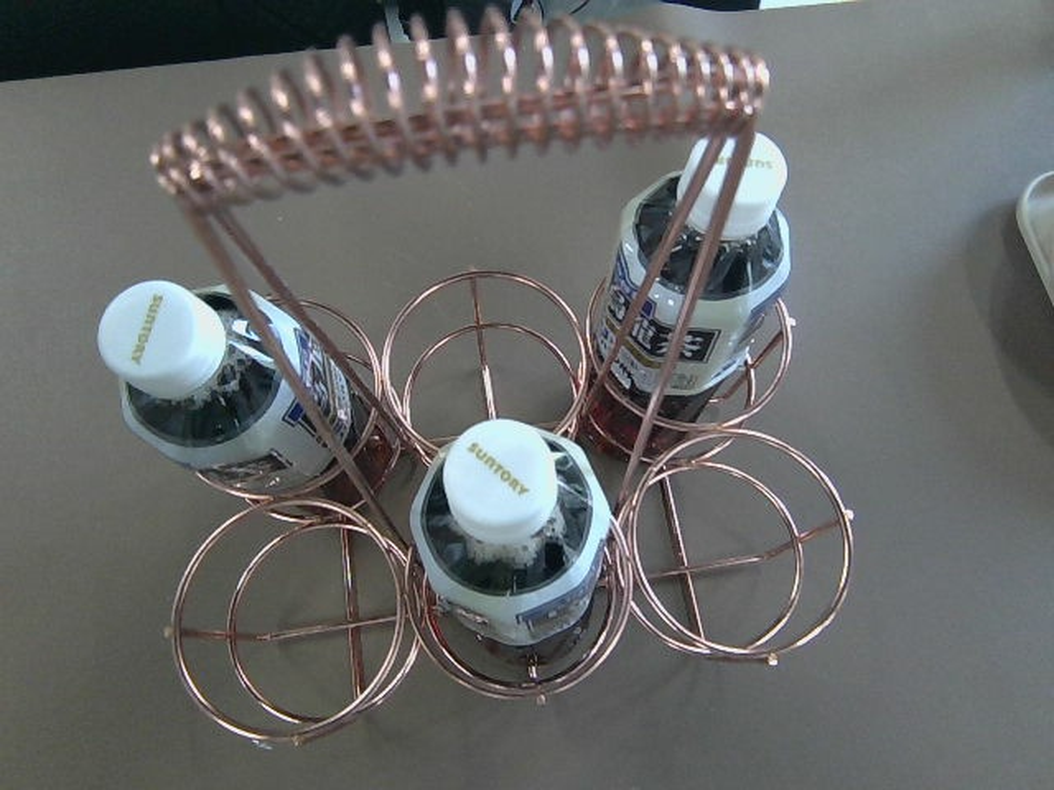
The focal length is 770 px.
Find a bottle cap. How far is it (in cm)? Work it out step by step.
Position in the image: (162, 338)
Endpoints: (110, 304), (213, 373)
Apparent size = √((213 − 110)² + (373 − 304)²) = 124 px
True size ≈ 3.6 cm
Distance = focal length × true size ÷ apparent size = 770 × 3.6 ÷ 124 = 22.4 cm
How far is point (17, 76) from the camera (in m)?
0.55
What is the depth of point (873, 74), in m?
0.52
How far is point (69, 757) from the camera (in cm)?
37.1
